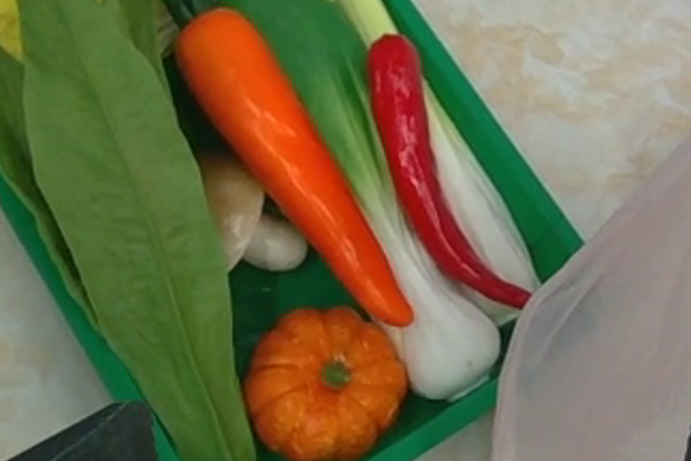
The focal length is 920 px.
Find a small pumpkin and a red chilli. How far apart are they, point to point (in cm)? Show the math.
Small pumpkin: pixel (329, 372), depth: about 43.6 cm
Red chilli: pixel (397, 88), depth: about 45.8 cm
Difference across the image: about 14.3 cm
Depth difference = 45.8 - 43.6 = 2.2 cm
Straight-line distance = sqrt(difference across the image^2 + depth difference^2) = sqrt(14.3^2 + 2.2^2) = 14.5 cm
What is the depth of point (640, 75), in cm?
61.9
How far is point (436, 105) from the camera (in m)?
0.50
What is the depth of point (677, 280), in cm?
24.7
